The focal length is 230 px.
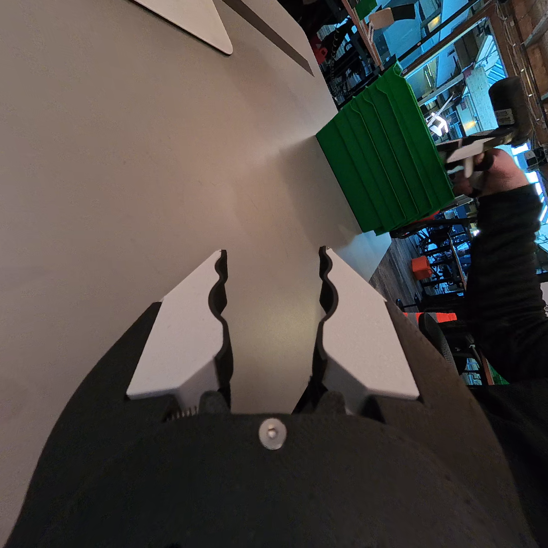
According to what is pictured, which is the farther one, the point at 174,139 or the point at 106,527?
the point at 174,139

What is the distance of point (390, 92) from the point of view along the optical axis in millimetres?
429

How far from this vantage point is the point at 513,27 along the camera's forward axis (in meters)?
4.847

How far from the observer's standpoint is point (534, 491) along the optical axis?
22.8cm

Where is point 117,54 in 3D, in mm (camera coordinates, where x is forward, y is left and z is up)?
(207, 141, 198)

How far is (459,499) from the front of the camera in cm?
4.1

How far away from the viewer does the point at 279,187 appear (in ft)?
1.151

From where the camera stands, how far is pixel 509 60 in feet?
16.352

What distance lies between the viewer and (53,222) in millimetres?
140

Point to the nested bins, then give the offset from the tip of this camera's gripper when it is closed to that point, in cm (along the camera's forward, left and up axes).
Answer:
(382,160), offset (34.1, -23.3, 22.8)

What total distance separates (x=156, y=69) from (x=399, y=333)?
322 mm

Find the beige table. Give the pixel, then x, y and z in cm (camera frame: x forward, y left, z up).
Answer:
(118,177), at (17.6, 11.9, 7.4)

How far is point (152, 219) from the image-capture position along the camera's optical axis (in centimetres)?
18.7

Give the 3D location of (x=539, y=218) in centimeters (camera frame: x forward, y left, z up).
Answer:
(45.3, -52.3, 10.9)

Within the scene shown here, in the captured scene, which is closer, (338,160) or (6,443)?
(6,443)

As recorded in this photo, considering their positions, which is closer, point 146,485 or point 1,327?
point 146,485

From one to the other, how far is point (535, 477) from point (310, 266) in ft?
1.074

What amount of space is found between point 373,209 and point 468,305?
12.25 inches

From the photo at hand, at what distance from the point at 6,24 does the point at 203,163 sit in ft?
0.480
